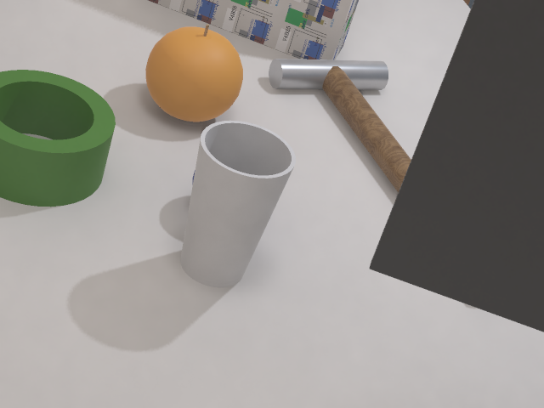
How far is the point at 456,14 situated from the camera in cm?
142.7

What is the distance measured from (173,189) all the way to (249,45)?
263 millimetres

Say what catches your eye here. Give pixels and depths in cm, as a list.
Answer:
- cup (232, 199): 89.6 cm

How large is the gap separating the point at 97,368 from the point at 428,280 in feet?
0.72

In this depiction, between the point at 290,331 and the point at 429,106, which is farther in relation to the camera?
the point at 429,106

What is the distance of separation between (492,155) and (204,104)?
386 mm

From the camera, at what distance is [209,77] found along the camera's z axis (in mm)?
1070

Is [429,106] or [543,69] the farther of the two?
[429,106]

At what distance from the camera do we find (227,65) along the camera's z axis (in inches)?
42.49

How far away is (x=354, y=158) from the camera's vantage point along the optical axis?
1139mm

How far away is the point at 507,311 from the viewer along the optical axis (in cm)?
79.0

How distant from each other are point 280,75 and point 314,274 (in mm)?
256

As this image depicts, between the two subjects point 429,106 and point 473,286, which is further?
point 429,106

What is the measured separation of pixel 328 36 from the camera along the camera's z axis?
1.24 metres

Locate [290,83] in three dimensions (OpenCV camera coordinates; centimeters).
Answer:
(1.6, -10.6, 118.9)

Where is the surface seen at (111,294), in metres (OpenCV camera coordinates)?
(-0.109, 0.062, 0.914)

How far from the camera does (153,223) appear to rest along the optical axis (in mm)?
991

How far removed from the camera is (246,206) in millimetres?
900
